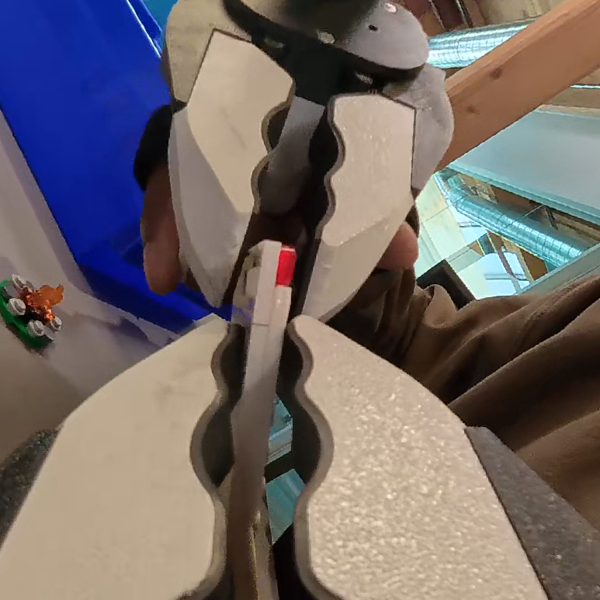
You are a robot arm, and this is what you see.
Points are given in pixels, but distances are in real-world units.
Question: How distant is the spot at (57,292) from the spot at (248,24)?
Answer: approx. 5.2 inches

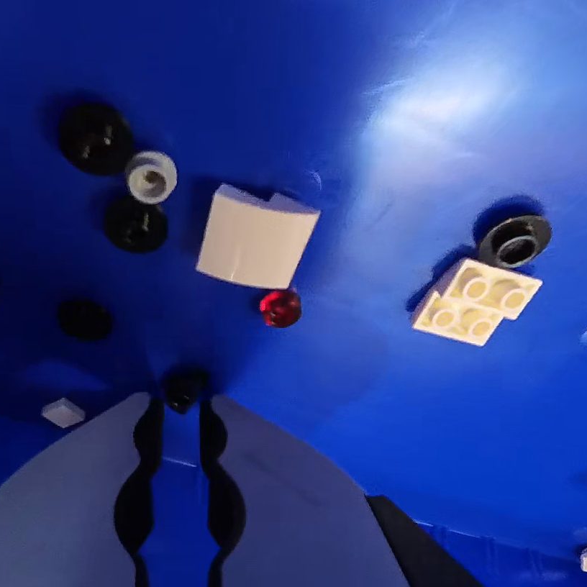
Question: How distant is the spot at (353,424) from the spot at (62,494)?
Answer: approx. 3.5 inches

